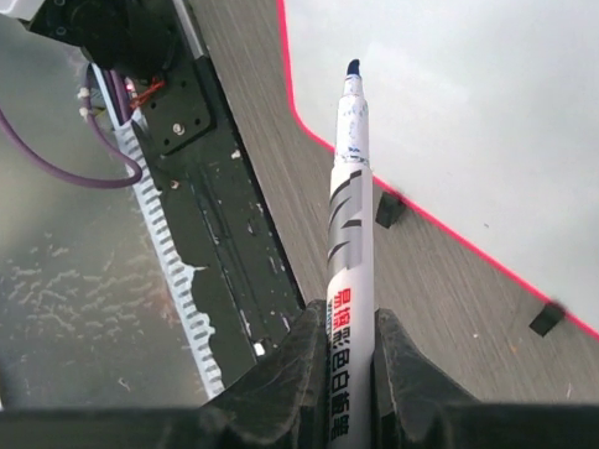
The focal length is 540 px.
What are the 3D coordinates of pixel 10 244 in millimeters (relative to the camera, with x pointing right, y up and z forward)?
(-329, -24, 654)

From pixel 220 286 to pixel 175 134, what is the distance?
151 millimetres

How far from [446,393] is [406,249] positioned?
0.35 m

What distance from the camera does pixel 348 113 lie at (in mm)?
134

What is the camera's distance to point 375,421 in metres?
0.09

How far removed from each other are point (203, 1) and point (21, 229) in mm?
332

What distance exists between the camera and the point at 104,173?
58.4 centimetres

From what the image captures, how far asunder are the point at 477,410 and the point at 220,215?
0.49 metres

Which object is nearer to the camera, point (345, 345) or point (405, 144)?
point (345, 345)

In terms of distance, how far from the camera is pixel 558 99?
0.712ft

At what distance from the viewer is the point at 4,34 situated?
66.7 cm

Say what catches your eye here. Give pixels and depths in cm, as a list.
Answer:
- white marker (350,197): 12.2 cm

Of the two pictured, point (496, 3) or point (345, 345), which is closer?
point (345, 345)

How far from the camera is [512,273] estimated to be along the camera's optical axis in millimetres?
358

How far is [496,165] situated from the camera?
0.934 feet

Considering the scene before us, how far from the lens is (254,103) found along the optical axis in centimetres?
49.8

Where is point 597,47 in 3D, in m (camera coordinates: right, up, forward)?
(0.109, 0.065, 0.188)

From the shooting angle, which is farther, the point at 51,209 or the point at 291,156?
the point at 51,209
